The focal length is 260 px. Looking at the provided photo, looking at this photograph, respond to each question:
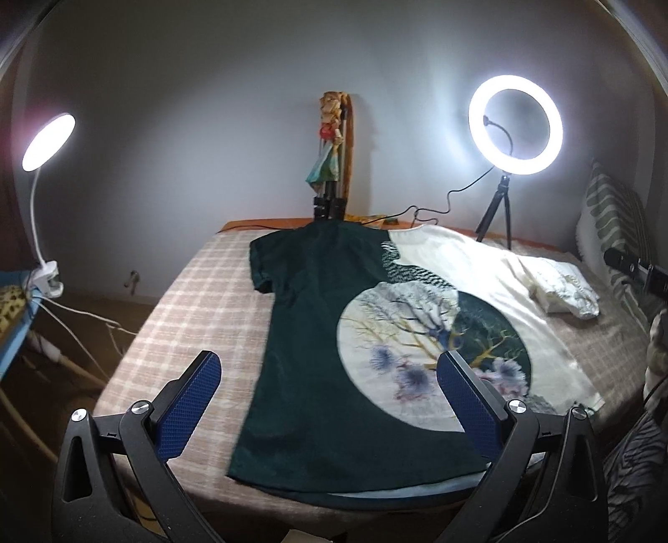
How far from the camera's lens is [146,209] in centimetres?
57.5

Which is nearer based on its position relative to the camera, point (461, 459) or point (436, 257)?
point (461, 459)

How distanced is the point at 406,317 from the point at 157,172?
68.2 cm

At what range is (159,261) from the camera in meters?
0.666

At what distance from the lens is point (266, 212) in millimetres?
600

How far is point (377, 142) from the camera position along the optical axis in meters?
0.501

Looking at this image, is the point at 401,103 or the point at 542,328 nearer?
the point at 542,328

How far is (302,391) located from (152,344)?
215 millimetres

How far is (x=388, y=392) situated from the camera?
235mm

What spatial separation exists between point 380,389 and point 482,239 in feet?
1.804

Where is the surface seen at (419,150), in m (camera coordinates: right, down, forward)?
(0.201, -0.287, 0.506)

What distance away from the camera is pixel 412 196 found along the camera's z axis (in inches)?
22.31

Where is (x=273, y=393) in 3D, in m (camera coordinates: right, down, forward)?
(-0.057, 0.116, 0.231)

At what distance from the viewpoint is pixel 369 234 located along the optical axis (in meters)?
0.531

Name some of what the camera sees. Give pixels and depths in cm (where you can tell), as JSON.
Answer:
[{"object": "folded shirt", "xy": [563, 288]}, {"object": "clip lamp", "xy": [46, 142]}, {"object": "t-shirt", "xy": [317, 343], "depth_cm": 29.1}, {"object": "checked bed", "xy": [196, 309], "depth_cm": 33.8}]

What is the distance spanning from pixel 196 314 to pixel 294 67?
1.710 feet

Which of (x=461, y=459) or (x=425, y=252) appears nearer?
(x=461, y=459)

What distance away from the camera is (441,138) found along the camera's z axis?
487 millimetres
